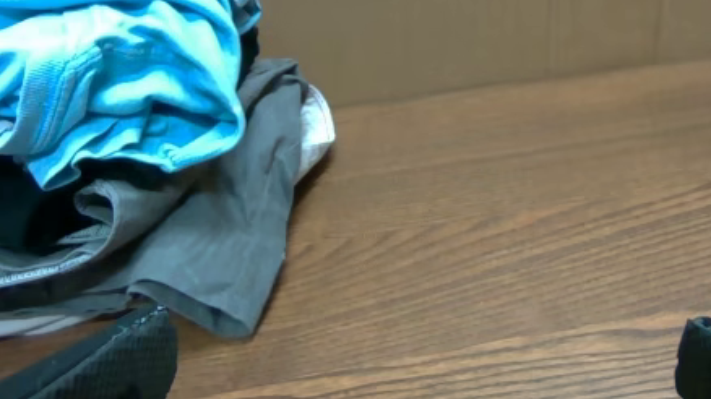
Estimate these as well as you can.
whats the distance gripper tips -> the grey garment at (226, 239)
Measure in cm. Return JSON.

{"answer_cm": 26.1}

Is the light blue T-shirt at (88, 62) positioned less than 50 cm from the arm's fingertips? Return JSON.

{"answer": true}

